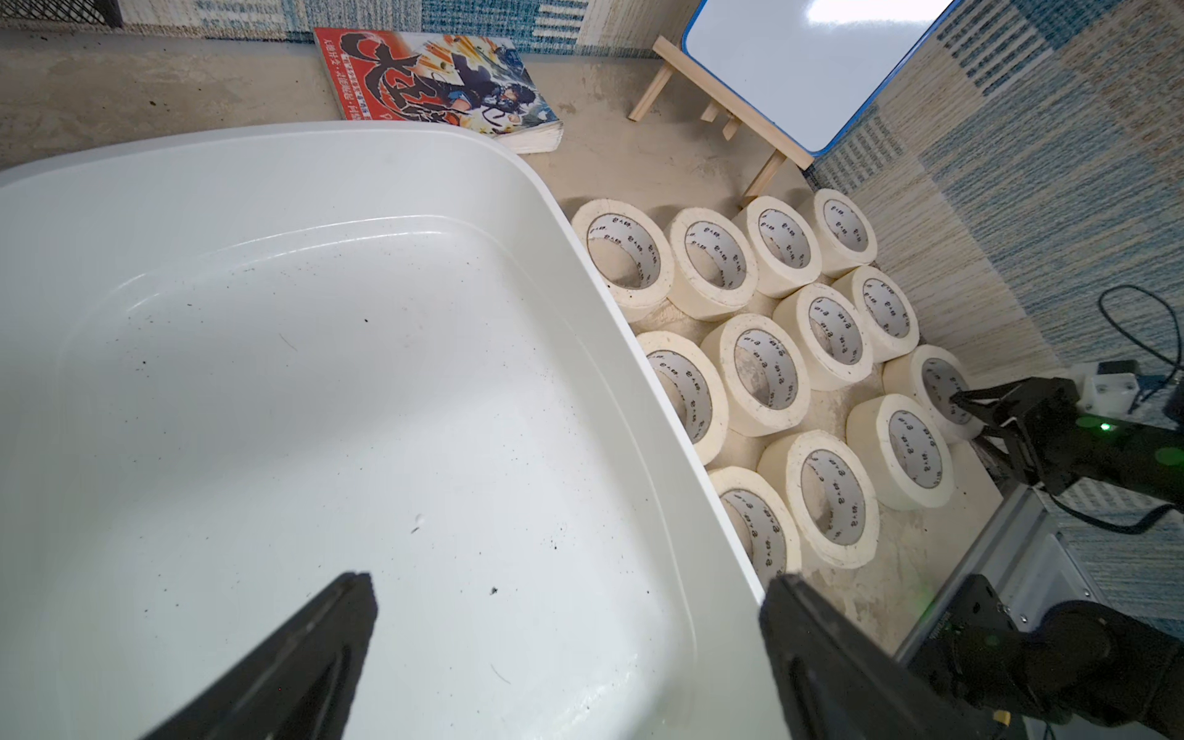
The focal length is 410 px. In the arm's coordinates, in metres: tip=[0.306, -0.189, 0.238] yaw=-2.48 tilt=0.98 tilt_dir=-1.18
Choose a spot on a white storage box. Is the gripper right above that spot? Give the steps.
White storage box: pixel (321, 321)
Spot straight below the gripper: (458, 583)
Error right in the image ≈ -0.115 m
Error up in the image ≈ 0.159 m
Image right, in the arm's axes = (cos(yaw), sin(yaw)) = (cos(-2.48), sin(-2.48)) = (-0.789, -0.614)
Image up, in the arm's axes = (-sin(yaw), cos(yaw)) = (0.614, -0.789)
Move = error right × image right + error up × image up = -0.115 × (-0.789, -0.614) + 0.159 × (0.614, -0.789) = (0.188, -0.055) m
New position = tip + move = (0.306, -0.189) + (0.188, -0.055) = (0.494, -0.244) m
Distance to move = √(0.188² + (-0.055)²) = 0.196 m
Lined up (within 0.02 m)? 0.196 ≥ 0.02, so no
